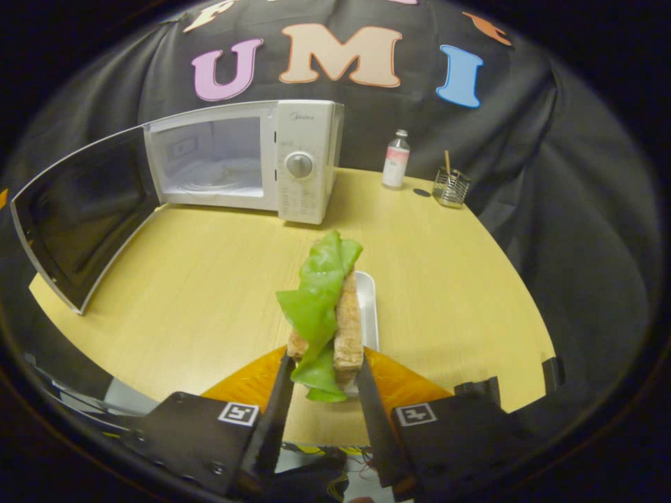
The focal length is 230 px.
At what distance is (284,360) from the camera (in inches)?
4.49

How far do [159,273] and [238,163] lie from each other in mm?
427

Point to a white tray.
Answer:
[369, 307]

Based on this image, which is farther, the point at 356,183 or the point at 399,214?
the point at 356,183

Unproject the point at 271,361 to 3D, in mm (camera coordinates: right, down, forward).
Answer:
(-38, 74, 114)

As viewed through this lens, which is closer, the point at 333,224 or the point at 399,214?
the point at 333,224

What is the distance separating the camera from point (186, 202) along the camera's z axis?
425mm

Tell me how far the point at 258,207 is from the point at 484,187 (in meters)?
0.791

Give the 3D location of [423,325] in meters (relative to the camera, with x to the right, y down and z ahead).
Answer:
(0.115, 0.110, 0.262)

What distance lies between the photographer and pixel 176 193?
407 mm

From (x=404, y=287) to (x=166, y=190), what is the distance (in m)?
0.562

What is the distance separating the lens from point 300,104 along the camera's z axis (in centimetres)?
25.0

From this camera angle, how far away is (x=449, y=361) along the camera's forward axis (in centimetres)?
21.9

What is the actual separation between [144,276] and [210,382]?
0.796ft

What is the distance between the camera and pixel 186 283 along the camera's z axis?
0.279 m

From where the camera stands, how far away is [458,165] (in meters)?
0.643

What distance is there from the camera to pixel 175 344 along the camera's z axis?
20.0 centimetres

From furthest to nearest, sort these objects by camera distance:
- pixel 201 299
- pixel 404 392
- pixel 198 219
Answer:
pixel 198 219
pixel 201 299
pixel 404 392
